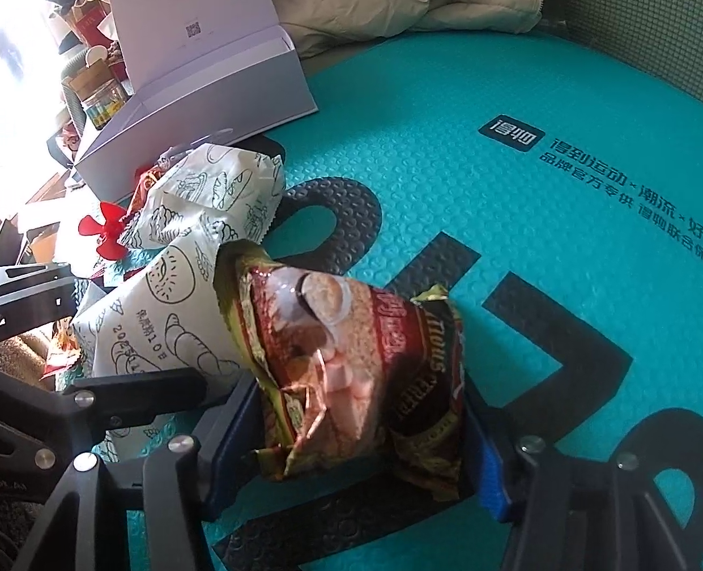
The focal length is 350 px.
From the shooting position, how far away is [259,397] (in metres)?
0.098

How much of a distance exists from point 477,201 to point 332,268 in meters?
0.086

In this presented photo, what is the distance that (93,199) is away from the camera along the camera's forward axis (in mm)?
308

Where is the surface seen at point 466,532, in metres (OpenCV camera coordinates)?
(0.039, 0.086, 0.094)

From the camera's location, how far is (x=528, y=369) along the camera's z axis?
121 millimetres

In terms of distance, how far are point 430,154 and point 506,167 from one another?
0.161 ft

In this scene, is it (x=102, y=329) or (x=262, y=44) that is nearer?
(x=102, y=329)

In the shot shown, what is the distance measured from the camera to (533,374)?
0.392ft

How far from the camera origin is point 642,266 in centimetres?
13.1

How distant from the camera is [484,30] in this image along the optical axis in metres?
0.352

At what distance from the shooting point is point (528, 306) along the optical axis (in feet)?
0.447

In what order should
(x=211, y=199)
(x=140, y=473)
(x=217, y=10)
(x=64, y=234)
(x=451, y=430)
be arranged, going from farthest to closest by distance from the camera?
(x=217, y=10) > (x=64, y=234) > (x=211, y=199) > (x=451, y=430) > (x=140, y=473)

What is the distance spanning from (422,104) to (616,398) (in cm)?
24.2

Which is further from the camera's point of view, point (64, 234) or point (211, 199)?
point (64, 234)

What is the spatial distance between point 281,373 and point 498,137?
206mm

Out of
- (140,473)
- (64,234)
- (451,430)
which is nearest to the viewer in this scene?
(140,473)

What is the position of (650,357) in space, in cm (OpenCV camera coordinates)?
(13.0, 3.1, 10.7)

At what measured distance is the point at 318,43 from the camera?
38.7 cm

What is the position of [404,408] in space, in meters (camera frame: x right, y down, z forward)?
(0.014, 0.033, 0.089)

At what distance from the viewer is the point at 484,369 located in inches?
4.96

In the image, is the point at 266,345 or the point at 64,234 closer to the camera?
the point at 266,345

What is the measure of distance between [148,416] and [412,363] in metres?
0.091

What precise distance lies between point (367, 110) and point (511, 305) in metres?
0.198
